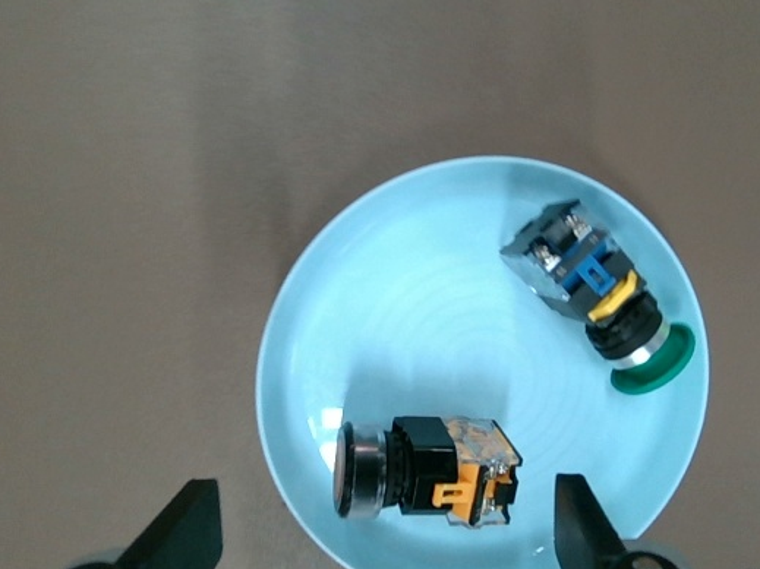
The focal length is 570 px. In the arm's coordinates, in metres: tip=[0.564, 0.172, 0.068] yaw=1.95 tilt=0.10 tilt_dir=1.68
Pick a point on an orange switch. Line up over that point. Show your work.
Orange switch: pixel (431, 470)
Where the gripper would land: (385, 426)
Gap right in the image ≈ 0.016 m
Gap up in the image ≈ -0.013 m
Image right, in the arm's axes = (cos(yaw), sin(yaw)) = (cos(1.95), sin(1.95)) = (-0.370, 0.929)
Image up, in the arm's axes = (-sin(yaw), cos(yaw)) = (-0.929, -0.370)
Move = gap right · image right + gap up · image up = 0.016 · (-0.370, 0.929) + (-0.013) · (-0.929, -0.370) = (0.006, 0.020) m
New position = tip + move = (0.564, 0.172) + (0.006, 0.020) = (0.570, 0.192) m
Length of the move = √(0.006² + 0.020²) = 0.021 m
Lined up before moving (within 0.02 m)? 0.021 ≥ 0.02, so no
